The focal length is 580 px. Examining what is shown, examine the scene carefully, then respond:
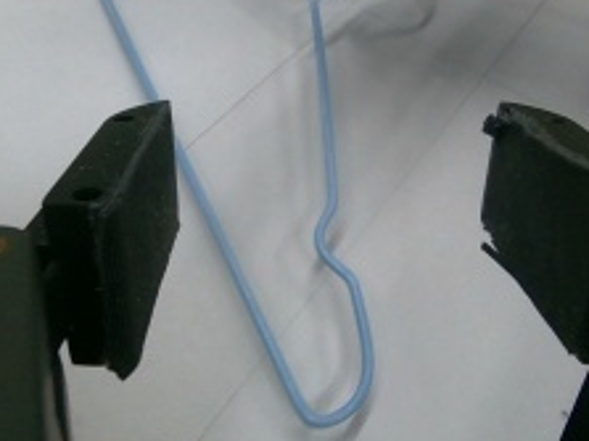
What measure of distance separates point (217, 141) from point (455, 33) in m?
0.17

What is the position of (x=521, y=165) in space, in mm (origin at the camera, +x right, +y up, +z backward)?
(41, 10, -102)

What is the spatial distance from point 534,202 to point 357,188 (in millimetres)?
177

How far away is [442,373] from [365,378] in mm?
32

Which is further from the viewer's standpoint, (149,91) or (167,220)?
(149,91)

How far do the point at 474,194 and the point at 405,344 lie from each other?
0.289 ft

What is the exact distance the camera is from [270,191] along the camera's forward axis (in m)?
0.27

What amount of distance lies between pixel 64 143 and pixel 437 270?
0.598 feet

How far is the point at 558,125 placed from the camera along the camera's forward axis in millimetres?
101

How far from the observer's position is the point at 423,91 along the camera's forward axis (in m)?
0.31

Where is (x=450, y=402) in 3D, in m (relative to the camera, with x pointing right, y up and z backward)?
(0.060, -0.070, -0.225)

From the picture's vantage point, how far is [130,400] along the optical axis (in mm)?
213

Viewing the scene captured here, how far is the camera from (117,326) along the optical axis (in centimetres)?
8.4

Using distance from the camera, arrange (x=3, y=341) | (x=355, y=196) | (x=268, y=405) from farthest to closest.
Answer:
(x=355, y=196) → (x=268, y=405) → (x=3, y=341)

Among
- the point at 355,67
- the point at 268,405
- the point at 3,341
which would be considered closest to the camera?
the point at 3,341

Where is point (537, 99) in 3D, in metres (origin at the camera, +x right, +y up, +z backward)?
(0.137, 0.069, -0.319)

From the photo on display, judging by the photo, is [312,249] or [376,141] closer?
[312,249]

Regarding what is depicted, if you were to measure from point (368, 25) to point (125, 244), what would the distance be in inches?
11.51

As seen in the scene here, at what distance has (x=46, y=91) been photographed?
28.6cm

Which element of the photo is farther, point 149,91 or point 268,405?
point 149,91

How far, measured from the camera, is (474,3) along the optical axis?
0.36 metres

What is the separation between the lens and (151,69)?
0.989ft

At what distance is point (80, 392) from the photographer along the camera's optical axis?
212 mm
